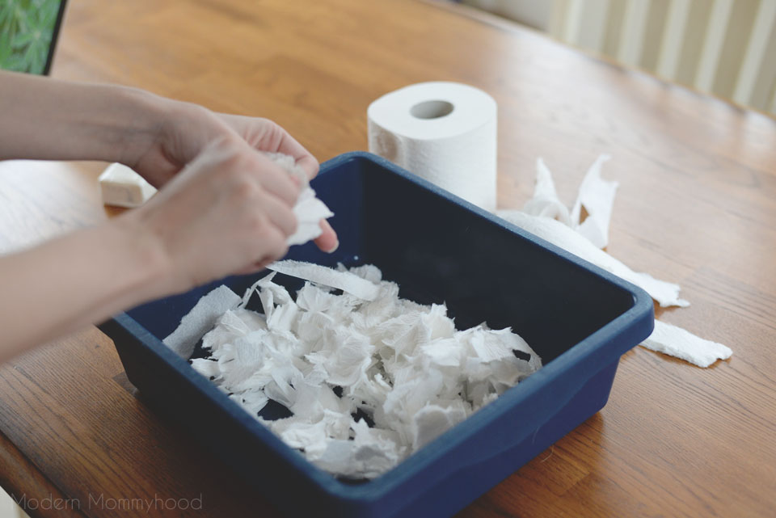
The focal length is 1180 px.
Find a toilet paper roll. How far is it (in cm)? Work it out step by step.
Pixel: (440, 136)
Opposite edges: (377, 99), (495, 170)
Size in the image = √((495 − 377)² + (170 − 99)²) = 138 px
Physical size ≈ 12.0 cm
Distance = focal length × physical size / size in the image = 1180 × 12.0 / 138 = 102.6 cm
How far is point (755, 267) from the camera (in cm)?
99.7
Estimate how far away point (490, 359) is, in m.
0.842
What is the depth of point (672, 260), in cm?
101.1
